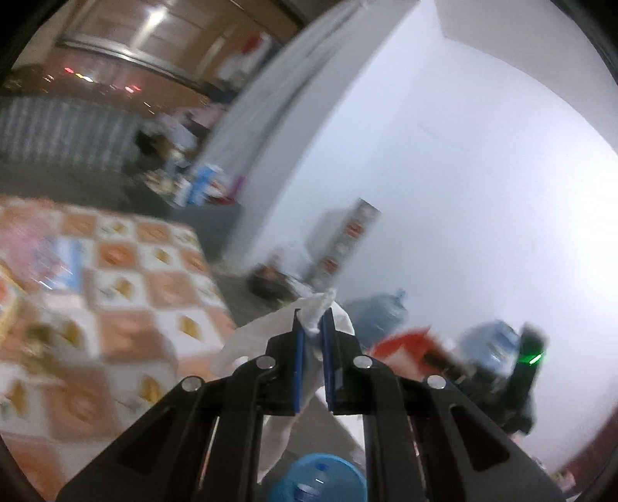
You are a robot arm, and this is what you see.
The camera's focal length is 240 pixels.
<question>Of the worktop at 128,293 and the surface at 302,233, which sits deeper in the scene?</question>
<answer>The surface at 302,233.</answer>
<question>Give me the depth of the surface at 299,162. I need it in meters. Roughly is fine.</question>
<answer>1.25 m.</answer>
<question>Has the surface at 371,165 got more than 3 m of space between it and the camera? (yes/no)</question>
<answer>No.</answer>
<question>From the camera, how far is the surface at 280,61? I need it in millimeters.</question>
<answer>1057 mm.</answer>
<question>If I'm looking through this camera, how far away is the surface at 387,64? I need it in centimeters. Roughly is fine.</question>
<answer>109 cm.</answer>
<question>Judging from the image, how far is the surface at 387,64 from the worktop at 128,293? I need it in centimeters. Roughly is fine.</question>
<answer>174 cm.</answer>
